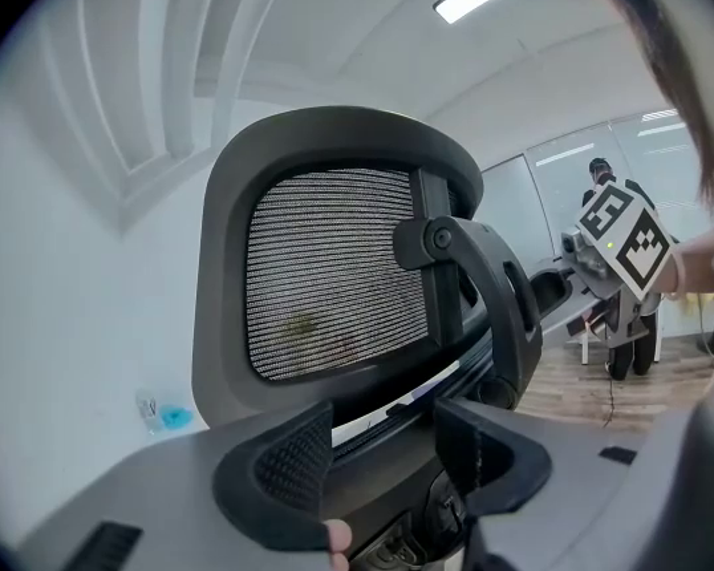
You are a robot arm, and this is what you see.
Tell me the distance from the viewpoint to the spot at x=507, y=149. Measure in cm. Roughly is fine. Approximately 172 cm.
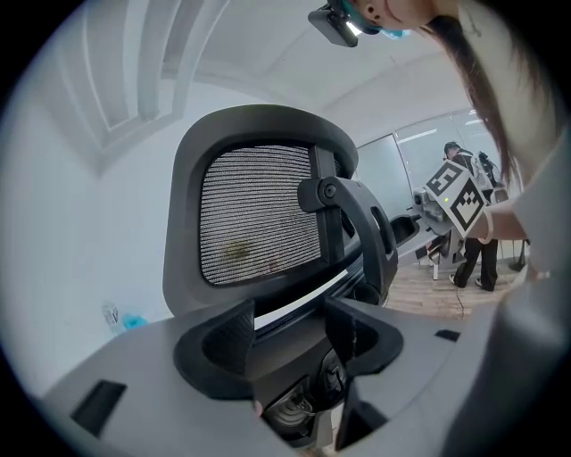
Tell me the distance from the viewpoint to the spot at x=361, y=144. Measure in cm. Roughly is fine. Approximately 200 cm.
